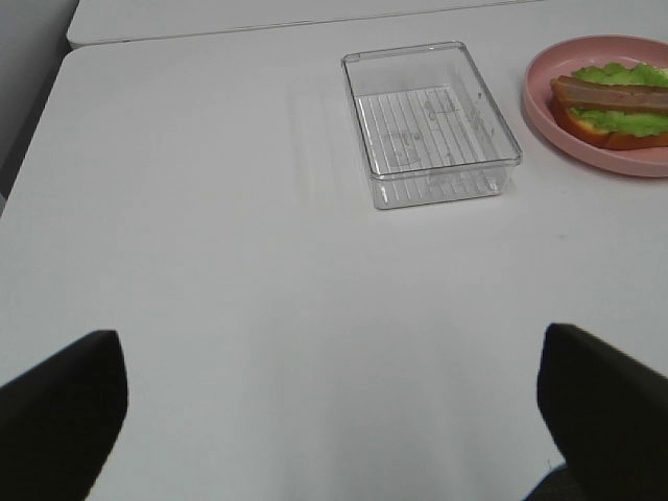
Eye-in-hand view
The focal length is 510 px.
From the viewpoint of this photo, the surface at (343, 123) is 55.3 cm away.
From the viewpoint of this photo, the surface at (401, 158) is 51.5 cm away.
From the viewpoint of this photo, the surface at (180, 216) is 47.5 cm away.
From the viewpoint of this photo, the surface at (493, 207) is 46.9 cm away.
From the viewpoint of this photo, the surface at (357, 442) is 33.7 cm away.
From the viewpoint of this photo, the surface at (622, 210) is 45.9 cm away.
